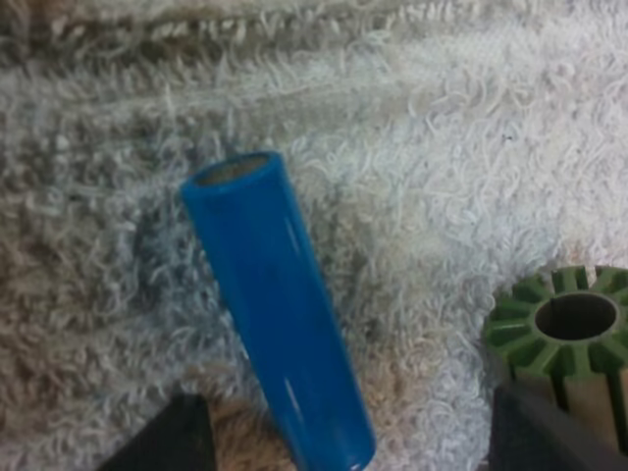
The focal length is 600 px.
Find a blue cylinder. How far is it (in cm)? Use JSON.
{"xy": [240, 203], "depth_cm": 9.6}
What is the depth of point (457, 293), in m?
0.141
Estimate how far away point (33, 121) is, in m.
0.092
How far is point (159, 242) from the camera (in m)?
0.106
